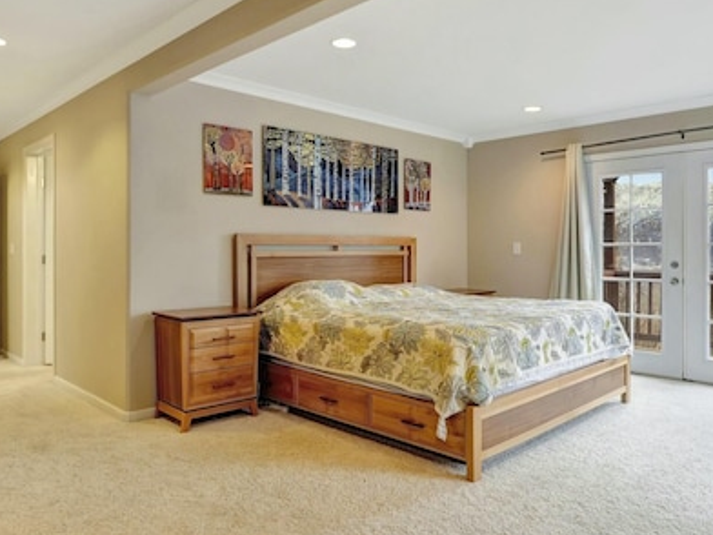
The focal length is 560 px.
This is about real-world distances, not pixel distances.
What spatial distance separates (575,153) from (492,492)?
386 cm

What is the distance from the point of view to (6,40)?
3.59 metres

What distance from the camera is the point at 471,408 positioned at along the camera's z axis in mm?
2881

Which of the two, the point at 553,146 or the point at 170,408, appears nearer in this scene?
the point at 170,408

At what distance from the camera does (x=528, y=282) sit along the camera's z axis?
19.8ft

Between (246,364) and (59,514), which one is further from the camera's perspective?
(246,364)

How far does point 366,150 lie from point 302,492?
350 cm

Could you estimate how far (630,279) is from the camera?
211 inches

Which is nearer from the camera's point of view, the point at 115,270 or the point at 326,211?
the point at 115,270

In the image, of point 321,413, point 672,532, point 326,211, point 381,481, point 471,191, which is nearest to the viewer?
point 672,532

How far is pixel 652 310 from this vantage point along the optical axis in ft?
17.1

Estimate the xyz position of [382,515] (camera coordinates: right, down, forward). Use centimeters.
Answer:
(12, 109, 248)

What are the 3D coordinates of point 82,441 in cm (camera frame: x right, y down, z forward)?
(-165, 105, 348)

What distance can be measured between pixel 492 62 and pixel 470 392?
2.36 meters

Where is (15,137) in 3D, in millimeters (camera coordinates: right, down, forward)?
(-3540, -1356, 5941)

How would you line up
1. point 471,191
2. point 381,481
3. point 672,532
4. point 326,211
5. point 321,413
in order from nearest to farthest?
point 672,532
point 381,481
point 321,413
point 326,211
point 471,191

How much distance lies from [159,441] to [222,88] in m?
2.58

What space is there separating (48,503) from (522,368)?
2.47 metres

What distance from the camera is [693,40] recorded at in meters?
3.47

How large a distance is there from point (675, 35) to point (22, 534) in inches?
169

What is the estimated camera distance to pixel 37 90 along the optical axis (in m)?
4.69

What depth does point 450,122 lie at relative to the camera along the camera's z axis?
5.83m

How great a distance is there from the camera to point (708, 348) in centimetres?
488
